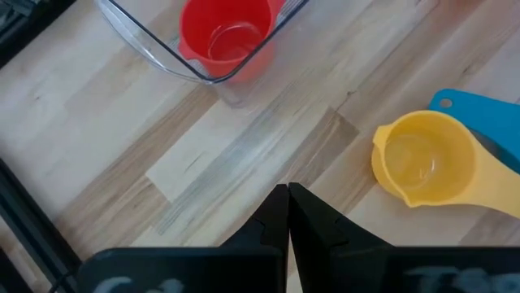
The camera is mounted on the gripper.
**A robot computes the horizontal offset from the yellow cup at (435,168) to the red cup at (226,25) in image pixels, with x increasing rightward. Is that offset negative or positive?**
negative

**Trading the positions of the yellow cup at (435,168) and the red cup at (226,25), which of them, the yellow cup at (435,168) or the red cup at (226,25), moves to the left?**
the yellow cup

